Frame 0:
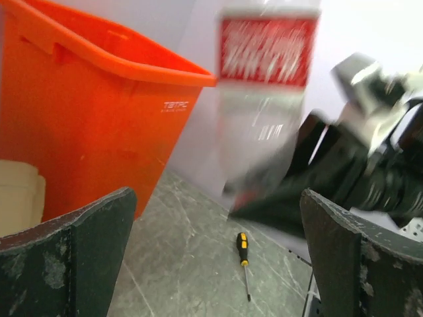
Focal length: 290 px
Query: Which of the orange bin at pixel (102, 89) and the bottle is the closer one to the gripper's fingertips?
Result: the bottle
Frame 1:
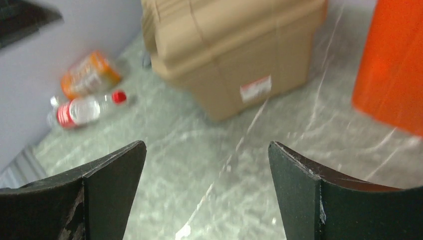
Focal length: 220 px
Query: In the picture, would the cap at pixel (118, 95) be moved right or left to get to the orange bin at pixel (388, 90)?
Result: right
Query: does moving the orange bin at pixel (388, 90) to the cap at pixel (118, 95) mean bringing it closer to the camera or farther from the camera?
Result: farther
